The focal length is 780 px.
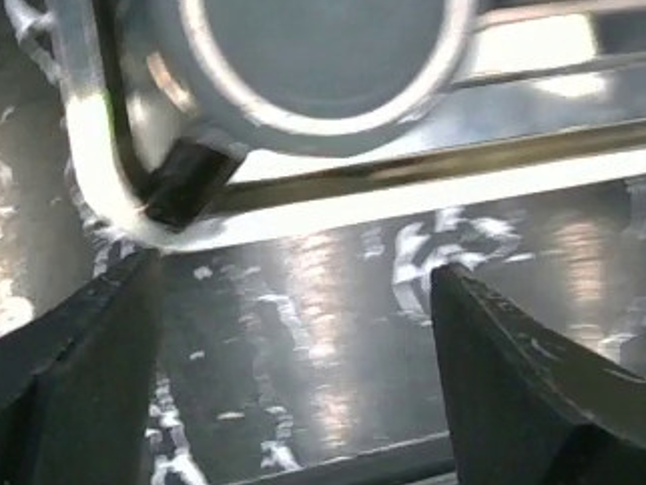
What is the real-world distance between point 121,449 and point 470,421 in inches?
2.08

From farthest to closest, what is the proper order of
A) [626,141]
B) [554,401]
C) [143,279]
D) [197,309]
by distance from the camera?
[626,141]
[197,309]
[143,279]
[554,401]

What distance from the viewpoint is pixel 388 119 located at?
0.188 m

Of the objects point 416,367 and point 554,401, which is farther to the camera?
point 416,367

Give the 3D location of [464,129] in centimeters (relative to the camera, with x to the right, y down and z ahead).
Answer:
(5.2, -4.2, 28.5)

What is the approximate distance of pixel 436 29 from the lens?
186 millimetres

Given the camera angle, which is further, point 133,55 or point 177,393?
point 177,393

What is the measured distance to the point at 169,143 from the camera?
263 millimetres

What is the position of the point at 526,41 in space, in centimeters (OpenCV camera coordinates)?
(7.5, -7.5, 28.6)

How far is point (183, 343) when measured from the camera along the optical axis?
28.0cm

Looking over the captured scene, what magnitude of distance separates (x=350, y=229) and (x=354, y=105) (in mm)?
104

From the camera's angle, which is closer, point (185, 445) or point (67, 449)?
point (67, 449)

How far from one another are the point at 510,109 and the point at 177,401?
16.2 cm

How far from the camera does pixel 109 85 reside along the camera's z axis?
25.2 centimetres

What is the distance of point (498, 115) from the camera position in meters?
0.288

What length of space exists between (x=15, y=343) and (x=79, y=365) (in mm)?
10

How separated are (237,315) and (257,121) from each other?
0.376ft

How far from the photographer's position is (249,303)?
28.3cm

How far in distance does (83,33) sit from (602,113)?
19.2 centimetres

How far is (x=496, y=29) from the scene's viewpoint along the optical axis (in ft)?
0.927

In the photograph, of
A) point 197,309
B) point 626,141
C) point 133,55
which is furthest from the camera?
point 626,141

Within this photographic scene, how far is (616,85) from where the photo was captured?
297 millimetres

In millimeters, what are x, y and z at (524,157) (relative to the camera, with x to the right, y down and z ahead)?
(75, -32, 291)
